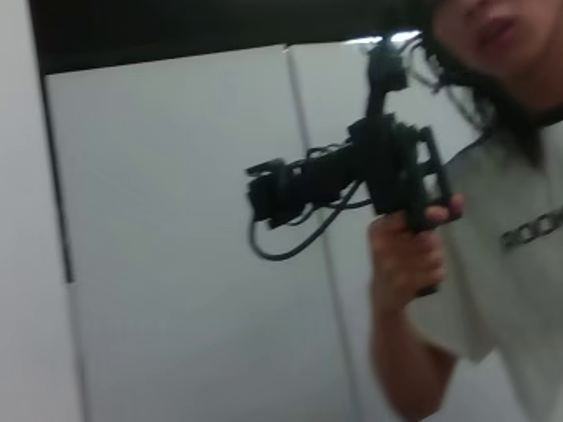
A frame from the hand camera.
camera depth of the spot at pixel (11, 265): 0.89m
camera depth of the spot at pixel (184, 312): 1.49m
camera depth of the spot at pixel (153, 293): 1.49m
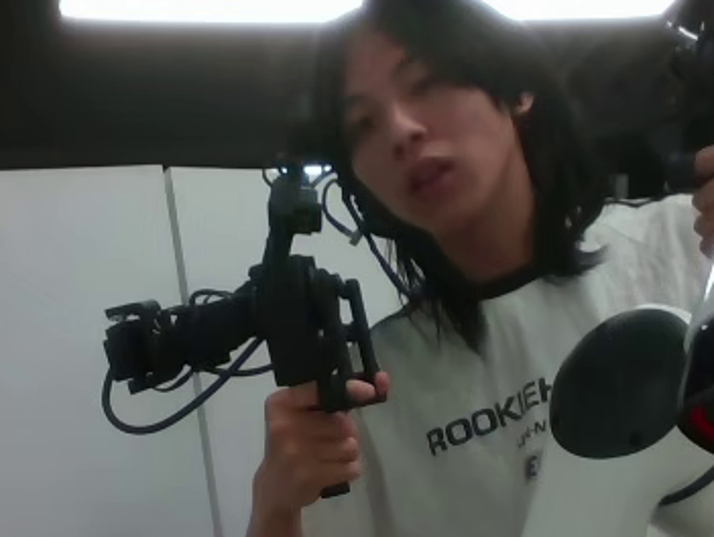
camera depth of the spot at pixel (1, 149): 5.10m
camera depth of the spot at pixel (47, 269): 1.50m
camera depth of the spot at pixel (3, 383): 1.44m
